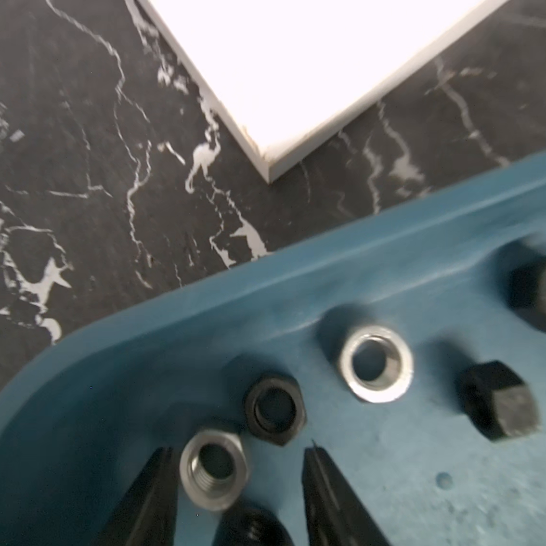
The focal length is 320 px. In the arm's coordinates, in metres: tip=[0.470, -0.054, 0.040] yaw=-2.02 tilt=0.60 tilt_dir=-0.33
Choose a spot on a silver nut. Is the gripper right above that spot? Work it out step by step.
Silver nut: pixel (215, 470)
Spot straight below the gripper: (248, 439)
Gap right in the picture: about -0.012 m
Gap up in the picture: about -0.011 m
Picture right, in the arm's axes = (cos(yaw), sin(yaw)) = (cos(-2.02), sin(-2.02)) = (-0.434, -0.901)
Picture up, in the arm's axes = (-sin(yaw), cos(yaw)) = (0.901, -0.434)
Move = gap right * picture right + gap up * picture up = -0.012 * (-0.434, -0.901) + (-0.011) * (0.901, -0.434) = (-0.005, 0.016) m
New position = tip + move = (0.470, -0.054) + (-0.005, 0.016) = (0.465, -0.038) m
Length of the move = sqrt((-0.005)^2 + 0.016^2) = 0.017 m
Lined up (within 0.02 m)? 0.017 < 0.02, so yes
